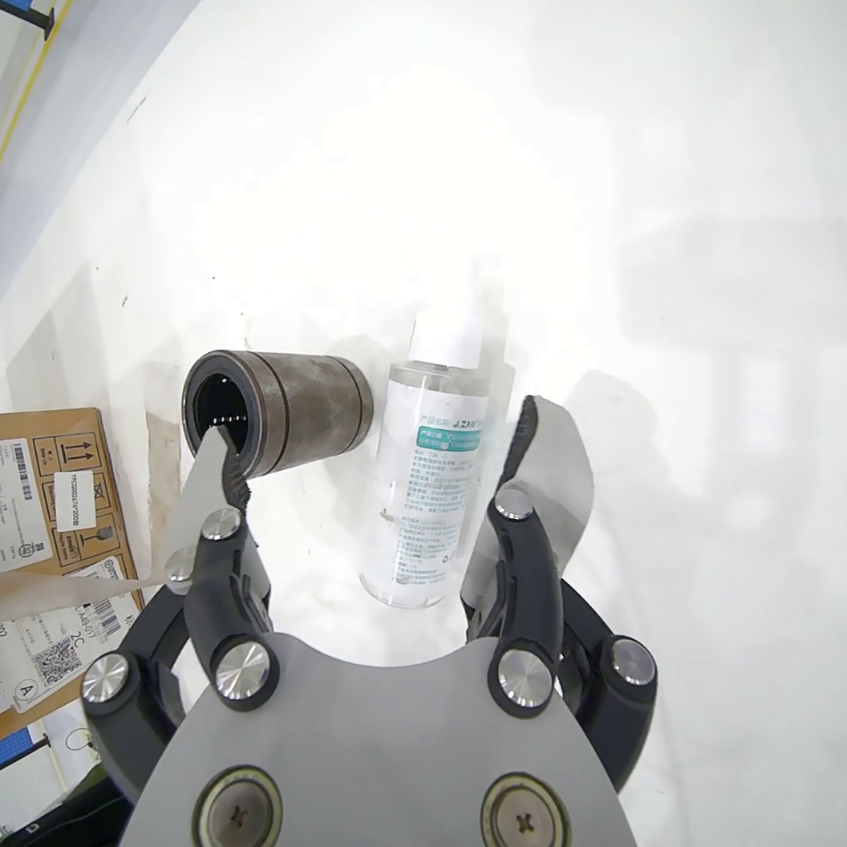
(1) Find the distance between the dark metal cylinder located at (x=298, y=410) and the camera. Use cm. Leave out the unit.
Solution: 14.7
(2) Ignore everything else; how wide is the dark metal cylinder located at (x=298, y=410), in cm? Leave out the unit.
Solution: 4.7
